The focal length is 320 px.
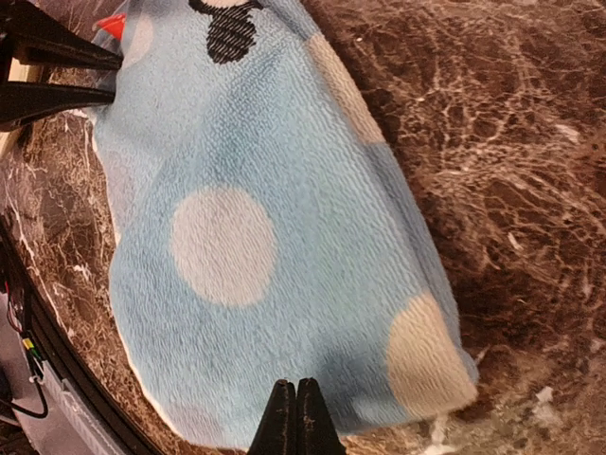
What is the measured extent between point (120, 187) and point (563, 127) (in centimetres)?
18.6

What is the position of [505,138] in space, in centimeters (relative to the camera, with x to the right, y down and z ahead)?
(6.7, -2.8, 8.5)

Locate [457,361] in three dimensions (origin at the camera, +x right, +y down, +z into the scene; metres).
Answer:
(0.045, 0.036, 0.076)

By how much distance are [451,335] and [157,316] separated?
114 mm

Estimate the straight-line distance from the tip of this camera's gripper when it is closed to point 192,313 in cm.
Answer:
5.2

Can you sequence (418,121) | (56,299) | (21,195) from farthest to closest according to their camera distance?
(21,195)
(56,299)
(418,121)

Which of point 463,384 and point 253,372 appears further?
point 253,372

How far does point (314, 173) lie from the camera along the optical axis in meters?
0.093

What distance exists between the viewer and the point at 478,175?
0.090 m

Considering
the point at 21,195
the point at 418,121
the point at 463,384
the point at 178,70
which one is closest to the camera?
the point at 463,384

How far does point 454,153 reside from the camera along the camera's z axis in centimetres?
9.3

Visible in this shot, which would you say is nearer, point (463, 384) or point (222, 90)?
point (463, 384)

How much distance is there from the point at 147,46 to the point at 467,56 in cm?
14.3

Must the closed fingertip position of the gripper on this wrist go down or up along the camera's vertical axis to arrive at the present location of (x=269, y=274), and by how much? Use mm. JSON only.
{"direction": "up", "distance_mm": 37}

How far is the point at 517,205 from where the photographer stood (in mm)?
85

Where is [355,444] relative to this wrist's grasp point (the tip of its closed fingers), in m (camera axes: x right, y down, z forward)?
(0.025, 0.038, 0.019)

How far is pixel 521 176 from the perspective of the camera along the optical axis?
3.28 inches

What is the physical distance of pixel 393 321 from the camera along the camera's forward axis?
0.276 feet

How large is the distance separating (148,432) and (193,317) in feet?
0.459

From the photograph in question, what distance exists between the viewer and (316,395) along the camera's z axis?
8.0 centimetres

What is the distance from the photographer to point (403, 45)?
0.318 ft

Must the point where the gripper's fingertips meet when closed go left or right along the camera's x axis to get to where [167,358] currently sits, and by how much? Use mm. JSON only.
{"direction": "left", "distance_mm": 55}

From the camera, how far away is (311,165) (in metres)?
0.093

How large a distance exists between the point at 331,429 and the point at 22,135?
419 mm

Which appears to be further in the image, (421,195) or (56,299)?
(56,299)

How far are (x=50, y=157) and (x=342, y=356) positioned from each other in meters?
0.285

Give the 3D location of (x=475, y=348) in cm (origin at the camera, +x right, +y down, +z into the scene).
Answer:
(6.1, 4.0, 9.2)
